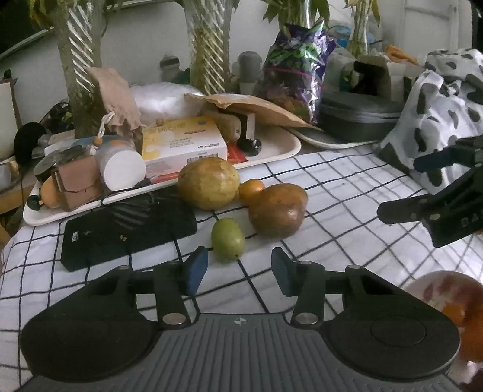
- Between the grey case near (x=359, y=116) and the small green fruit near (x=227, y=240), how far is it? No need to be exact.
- About 30 cm, straight-line.
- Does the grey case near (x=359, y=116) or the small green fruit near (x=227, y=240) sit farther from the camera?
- The grey case is further.
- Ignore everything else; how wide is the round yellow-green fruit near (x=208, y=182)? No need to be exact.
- Best guess: 6 cm.
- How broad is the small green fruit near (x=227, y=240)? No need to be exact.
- 3 cm
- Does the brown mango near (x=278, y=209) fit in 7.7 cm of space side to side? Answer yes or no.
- yes
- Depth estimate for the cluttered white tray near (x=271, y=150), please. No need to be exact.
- About 33 cm.
